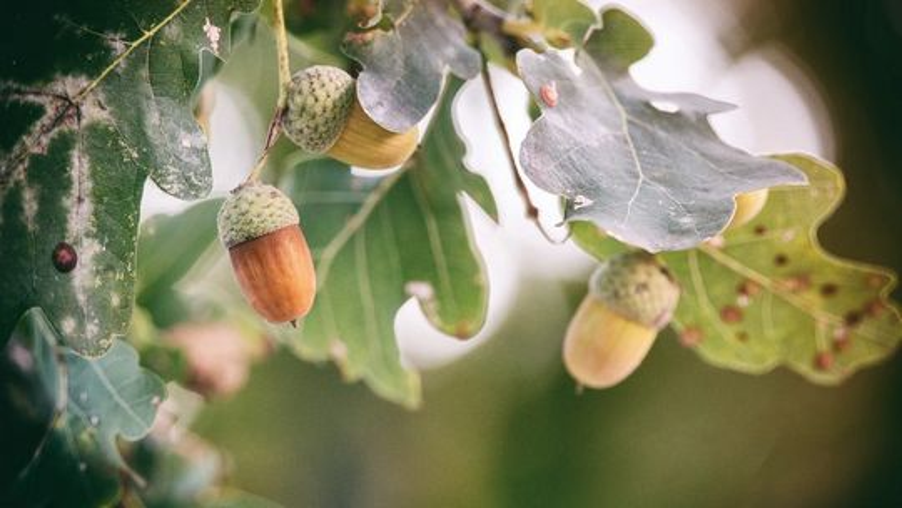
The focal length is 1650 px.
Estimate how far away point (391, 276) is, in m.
0.384
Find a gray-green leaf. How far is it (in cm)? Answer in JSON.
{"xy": [632, 147], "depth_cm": 28.6}
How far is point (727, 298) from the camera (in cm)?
36.2
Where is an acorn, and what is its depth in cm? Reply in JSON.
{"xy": [268, 251], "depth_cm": 28.2}
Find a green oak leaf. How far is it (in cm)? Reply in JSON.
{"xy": [393, 258], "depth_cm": 38.3}
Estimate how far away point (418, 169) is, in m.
0.370
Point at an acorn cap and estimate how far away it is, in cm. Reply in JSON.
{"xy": [637, 289], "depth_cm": 32.8}
